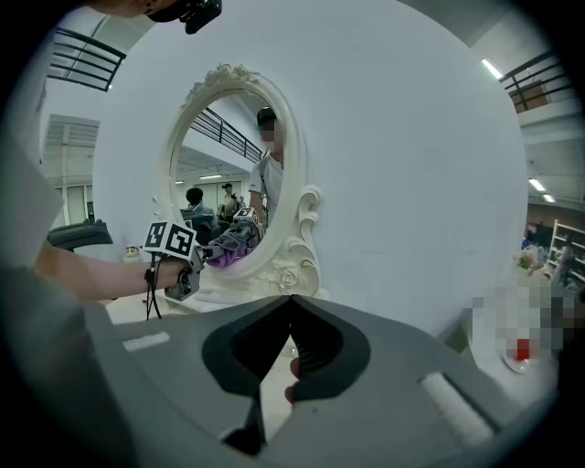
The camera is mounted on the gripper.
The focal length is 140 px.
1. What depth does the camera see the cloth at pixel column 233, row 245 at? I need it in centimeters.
38.3 cm
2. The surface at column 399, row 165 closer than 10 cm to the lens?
No
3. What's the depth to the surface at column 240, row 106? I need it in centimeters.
360.3 cm
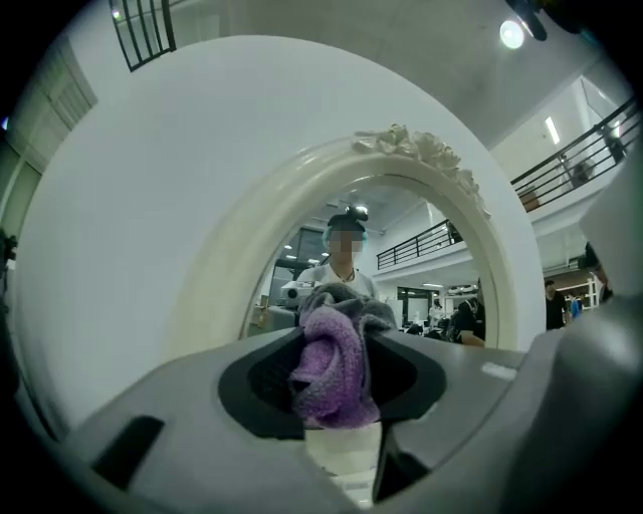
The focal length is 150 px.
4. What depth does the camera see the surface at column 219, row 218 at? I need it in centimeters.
10.4 cm
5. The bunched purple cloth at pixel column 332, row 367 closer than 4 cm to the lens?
No
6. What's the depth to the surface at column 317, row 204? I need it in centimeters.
14.8 cm
